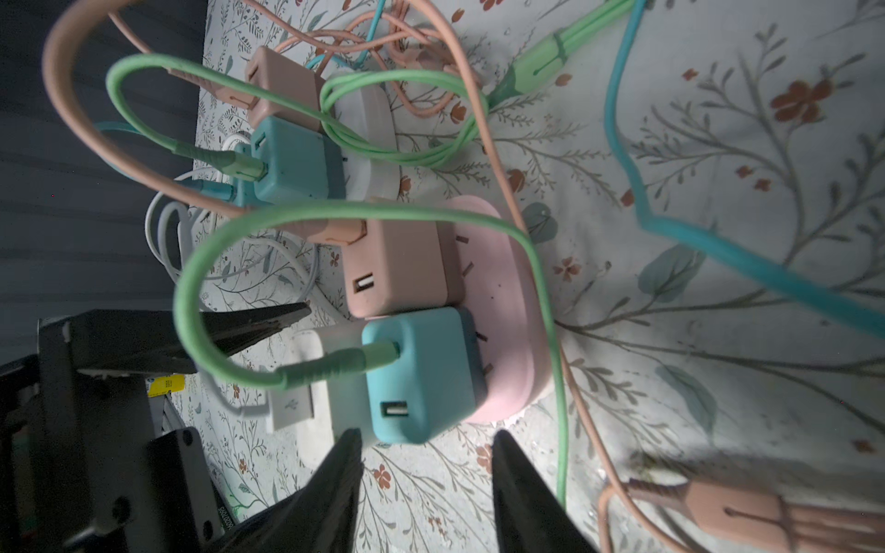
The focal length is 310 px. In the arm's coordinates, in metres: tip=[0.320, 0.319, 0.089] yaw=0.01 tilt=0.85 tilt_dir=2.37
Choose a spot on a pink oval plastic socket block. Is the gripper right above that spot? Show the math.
Pink oval plastic socket block: pixel (502, 296)
Going straight down, the gripper lands at: (442, 435)
Error right in the picture ≈ 0.006 m
Error up in the picture ≈ 0.043 m
Picture right, in the arm's axes = (cos(yaw), sin(yaw)) = (cos(0.01), sin(0.01)) = (1.000, 0.010)
Picture up, in the arm's axes = (-sin(yaw), cos(yaw)) = (-0.010, 1.000)
Move = error right · picture right + error up · picture up = 0.006 · (1.000, 0.010) + 0.043 · (-0.010, 1.000) = (0.006, 0.043) m
Goal = tip + move = (0.320, 0.319) + (0.006, 0.043) = (0.326, 0.362) m
Distance to move = √(0.006² + 0.043²) = 0.043 m
Lined up (within 0.02 m)? 0.043 ≥ 0.02, so no
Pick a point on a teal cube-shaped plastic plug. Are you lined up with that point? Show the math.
Teal cube-shaped plastic plug: pixel (428, 390)
Going straight down, the gripper lands at: (442, 435)
Error right in the picture ≈ -0.003 m
Error up in the picture ≈ 0.013 m
Picture right, in the arm's axes = (cos(yaw), sin(yaw)) = (cos(0.01), sin(0.01)) = (1.000, 0.010)
Picture up, in the arm's axes = (-sin(yaw), cos(yaw)) = (-0.010, 1.000)
Move = error right · picture right + error up · picture up = -0.003 · (1.000, 0.010) + 0.013 · (-0.010, 1.000) = (-0.003, 0.013) m
Goal = tip + move = (0.320, 0.319) + (-0.003, 0.013) = (0.317, 0.332) m
Distance to move = √((-0.003)² + 0.013²) = 0.013 m
Lined up (within 0.02 m)? 0.013 < 0.02, so yes
